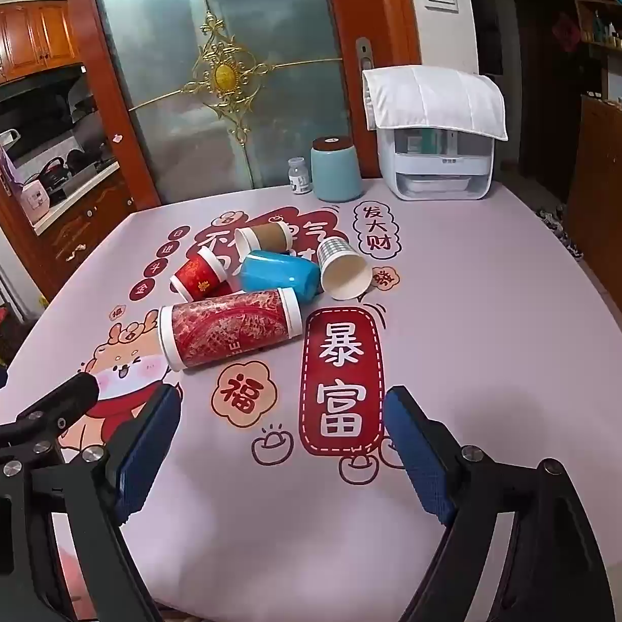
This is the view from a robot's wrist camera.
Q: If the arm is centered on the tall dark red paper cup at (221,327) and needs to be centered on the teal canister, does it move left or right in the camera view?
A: right
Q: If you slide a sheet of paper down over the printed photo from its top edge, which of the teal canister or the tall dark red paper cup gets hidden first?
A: the teal canister
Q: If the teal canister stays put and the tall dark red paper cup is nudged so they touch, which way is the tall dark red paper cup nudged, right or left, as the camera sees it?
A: right
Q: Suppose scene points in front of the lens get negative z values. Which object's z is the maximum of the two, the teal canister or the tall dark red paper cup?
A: the tall dark red paper cup
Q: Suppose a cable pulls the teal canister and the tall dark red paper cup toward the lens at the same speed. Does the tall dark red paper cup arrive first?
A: yes
